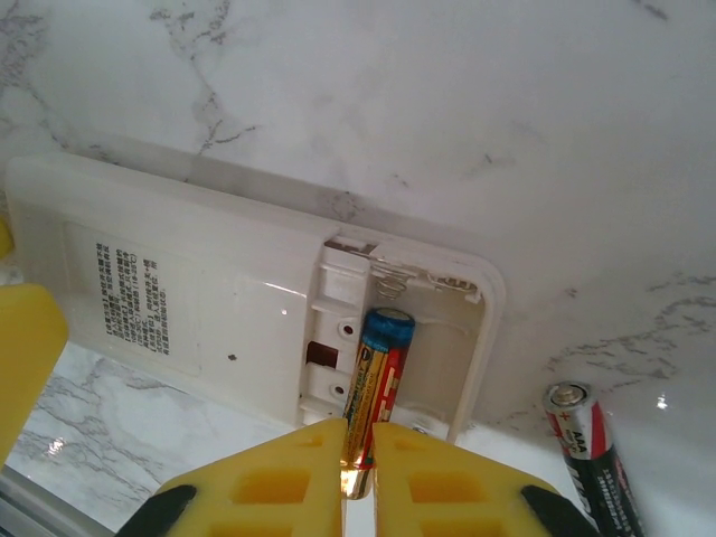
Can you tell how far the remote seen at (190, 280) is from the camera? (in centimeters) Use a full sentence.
The estimated depth of the remote seen at (190, 280) from the camera is 9.8 cm.

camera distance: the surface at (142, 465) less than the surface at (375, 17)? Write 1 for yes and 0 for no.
0

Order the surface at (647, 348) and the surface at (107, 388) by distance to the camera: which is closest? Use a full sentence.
In this photo, of the surface at (647, 348) and the surface at (107, 388), the one closer to the camera is the surface at (647, 348).

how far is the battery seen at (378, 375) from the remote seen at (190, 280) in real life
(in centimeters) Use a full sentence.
The real-world distance between the remote seen at (190, 280) and the battery seen at (378, 375) is approximately 4.6 cm.

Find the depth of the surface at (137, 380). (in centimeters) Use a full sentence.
By my estimate, the surface at (137, 380) is 14.6 cm from the camera.

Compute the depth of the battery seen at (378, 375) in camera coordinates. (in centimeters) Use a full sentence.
The distance between the lens and the battery seen at (378, 375) is 9.0 cm.

